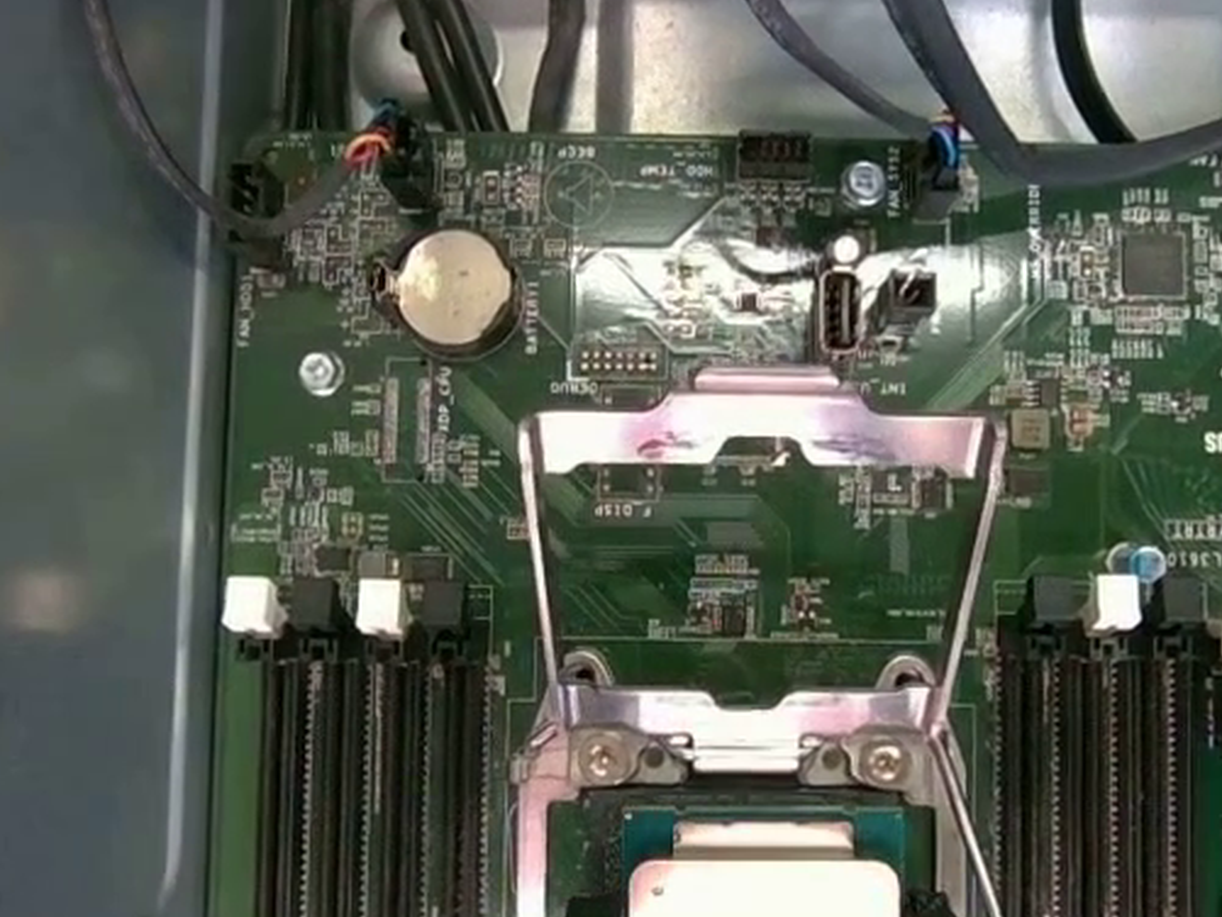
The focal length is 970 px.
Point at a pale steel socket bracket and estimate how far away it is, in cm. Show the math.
Position in the image: (606, 735)
Edges: (547, 677), (954, 677)
Apparent size = 954 - 547 = 407 px
True size ≈ 7.0 cm
Distance from the camera = focal length * true size / apparent size = 970 * 7.0 / 407 = 16.7 cm
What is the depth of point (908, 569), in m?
0.17
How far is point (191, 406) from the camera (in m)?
0.16
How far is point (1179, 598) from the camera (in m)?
0.15
